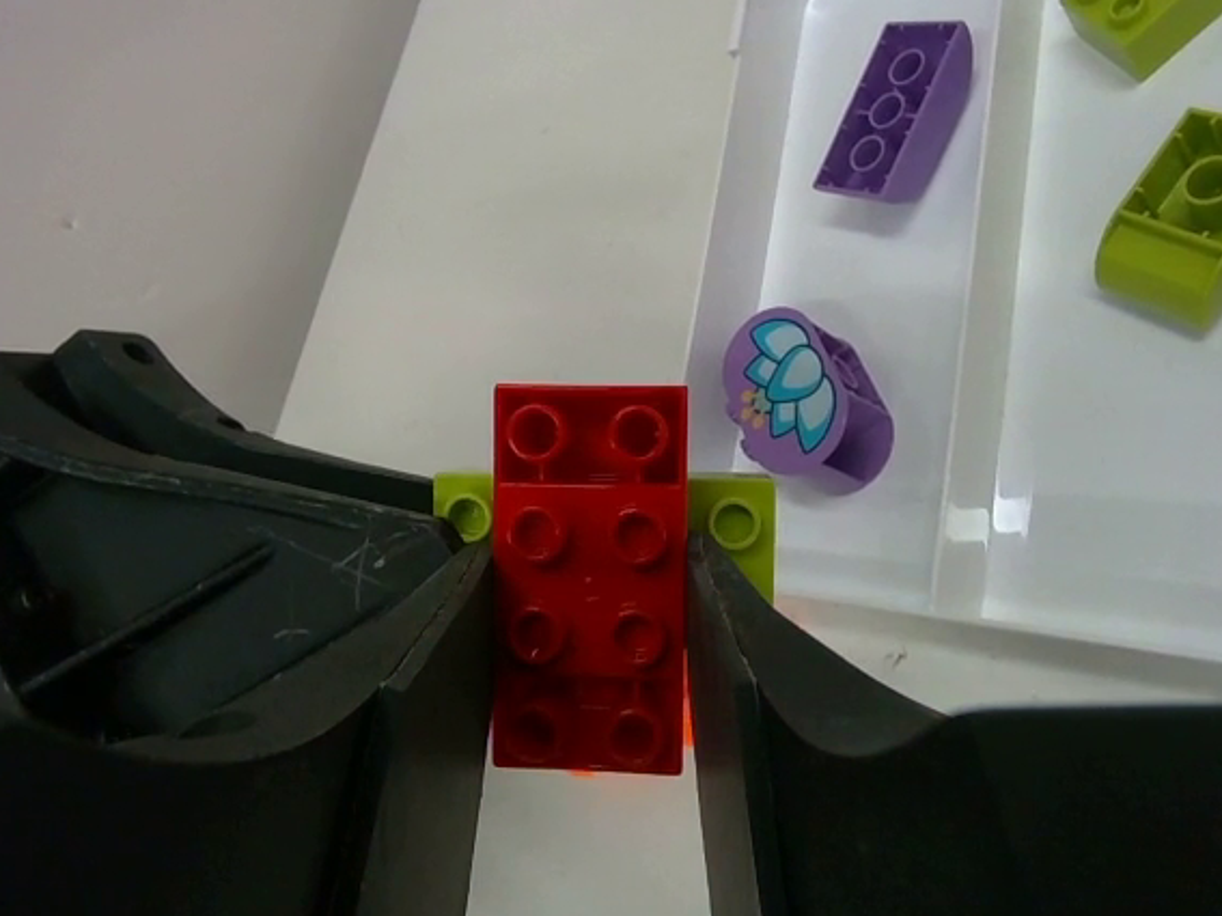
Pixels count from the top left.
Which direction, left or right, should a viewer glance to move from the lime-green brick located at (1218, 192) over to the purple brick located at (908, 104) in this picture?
left
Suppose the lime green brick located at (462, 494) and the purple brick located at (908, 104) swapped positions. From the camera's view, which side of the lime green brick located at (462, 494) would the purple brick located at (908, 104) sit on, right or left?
left
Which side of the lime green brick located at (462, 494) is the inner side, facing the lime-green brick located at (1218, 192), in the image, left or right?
right
